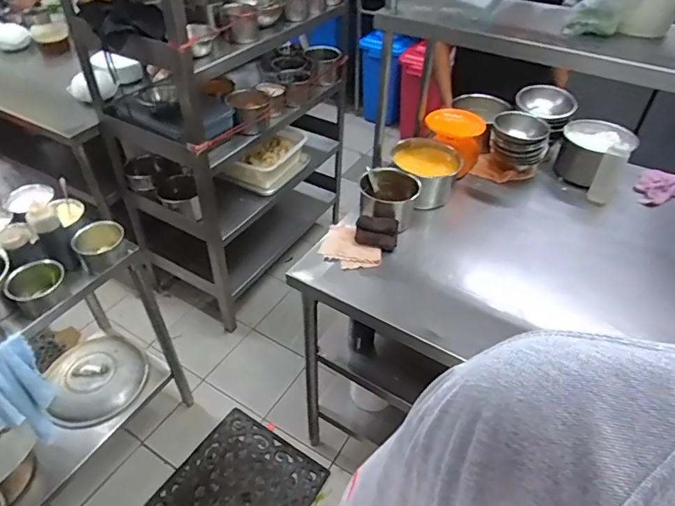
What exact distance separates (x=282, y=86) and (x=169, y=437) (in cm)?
138.0

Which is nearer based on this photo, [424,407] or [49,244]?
[424,407]

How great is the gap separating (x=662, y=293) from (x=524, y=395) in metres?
1.070

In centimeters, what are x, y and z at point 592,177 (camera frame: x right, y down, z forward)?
(72.3, -21.5, 134.5)

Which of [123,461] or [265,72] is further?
[265,72]

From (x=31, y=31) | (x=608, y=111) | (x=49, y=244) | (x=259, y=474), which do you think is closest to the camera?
(x=49, y=244)

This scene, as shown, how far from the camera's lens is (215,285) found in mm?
1965

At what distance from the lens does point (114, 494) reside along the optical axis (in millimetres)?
1592

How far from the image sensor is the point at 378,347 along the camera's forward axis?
1.246 meters

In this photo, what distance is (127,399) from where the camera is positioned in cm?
158.9

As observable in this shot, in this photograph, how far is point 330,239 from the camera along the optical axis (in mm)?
1176

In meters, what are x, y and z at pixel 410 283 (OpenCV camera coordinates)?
(0.170, 0.071, 1.104)

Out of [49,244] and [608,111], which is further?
[608,111]

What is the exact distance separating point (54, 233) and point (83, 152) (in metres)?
0.639

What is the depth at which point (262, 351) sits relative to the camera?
2.053 metres

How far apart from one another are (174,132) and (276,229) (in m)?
1.017

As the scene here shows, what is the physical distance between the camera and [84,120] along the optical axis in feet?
8.141

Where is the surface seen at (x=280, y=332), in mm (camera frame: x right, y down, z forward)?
(-254, 357, 2119)

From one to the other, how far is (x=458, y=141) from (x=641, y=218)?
1.698ft

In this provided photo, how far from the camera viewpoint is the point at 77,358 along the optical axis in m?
1.626

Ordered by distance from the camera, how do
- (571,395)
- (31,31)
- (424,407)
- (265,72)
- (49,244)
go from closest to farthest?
(571,395) < (424,407) < (49,244) < (265,72) < (31,31)

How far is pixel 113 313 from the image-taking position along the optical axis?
83.99 inches

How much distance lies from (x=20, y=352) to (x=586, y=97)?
1.602 metres
